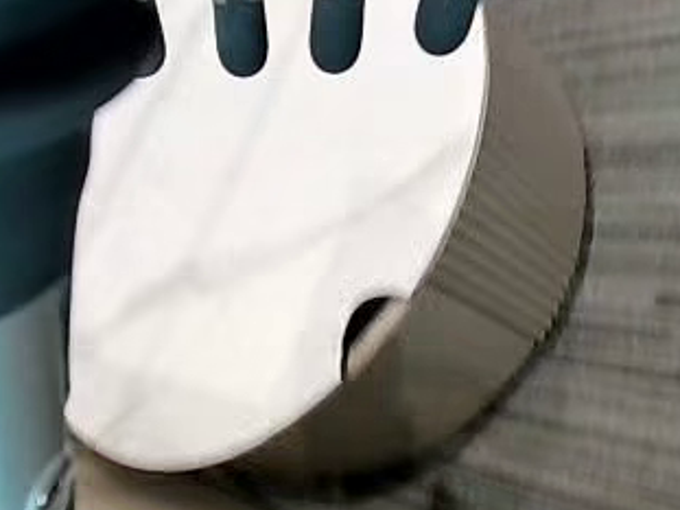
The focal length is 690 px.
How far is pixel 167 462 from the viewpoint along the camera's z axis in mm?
572

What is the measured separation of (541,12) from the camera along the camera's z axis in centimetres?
84.6

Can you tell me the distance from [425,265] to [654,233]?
312 millimetres

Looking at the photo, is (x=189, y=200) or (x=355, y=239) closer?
(x=355, y=239)

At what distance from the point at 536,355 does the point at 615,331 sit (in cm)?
7.1

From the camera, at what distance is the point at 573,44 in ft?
2.673

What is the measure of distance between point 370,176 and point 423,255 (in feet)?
0.265

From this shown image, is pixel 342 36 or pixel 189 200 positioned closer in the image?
pixel 342 36

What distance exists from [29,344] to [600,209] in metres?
0.738

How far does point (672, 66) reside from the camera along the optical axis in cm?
75.7

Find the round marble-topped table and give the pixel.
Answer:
[259,239]

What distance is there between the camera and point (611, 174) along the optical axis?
29.60 inches

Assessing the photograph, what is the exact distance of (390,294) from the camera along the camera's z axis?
0.512 m

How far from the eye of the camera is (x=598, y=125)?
773 mm

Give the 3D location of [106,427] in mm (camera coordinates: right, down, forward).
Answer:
(-213, 160, 619)

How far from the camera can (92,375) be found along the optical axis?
2.128ft

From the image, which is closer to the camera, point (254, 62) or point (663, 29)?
point (254, 62)

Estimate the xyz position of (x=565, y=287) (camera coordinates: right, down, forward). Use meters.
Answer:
(0.203, 0.029, 0.703)
